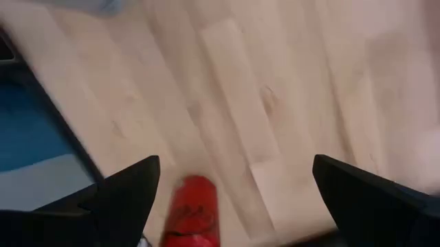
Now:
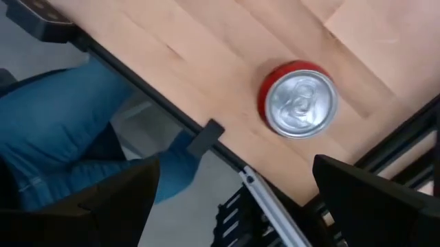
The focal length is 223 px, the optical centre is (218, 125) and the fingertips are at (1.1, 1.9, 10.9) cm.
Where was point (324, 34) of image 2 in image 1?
[247, 173]
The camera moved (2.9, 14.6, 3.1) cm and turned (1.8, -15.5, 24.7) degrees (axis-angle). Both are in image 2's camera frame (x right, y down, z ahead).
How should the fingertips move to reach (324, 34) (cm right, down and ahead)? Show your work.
Match in image 1: (247, 173)
Lens distortion: small
Without the rotation = (247, 173) rotated by (-1.8, 15.5, -24.7) degrees = (332, 153)
Parallax in y = 153 − 34 = 119 px
Pixels from centre = 153 − 125 = 28 px
Depth = (focal length × move down − pixels from centre × move ahead) / parallax = (223 × 14.6 − 28 × 3.1) / 119 = (3255.8 − 86.8) / 119 = 3169 / 119 = 26.6 cm
Right of the camera ≈ 12.8 cm
Down from the camera ≈ -10.9 cm
From the fingertips = (right, down, depth) − fingertips = (12.8, -10.9, 26.6) − (1.1, 1.9, 10.9) = (11.7, -12.8, 15.7) cm
Between the fingers? no
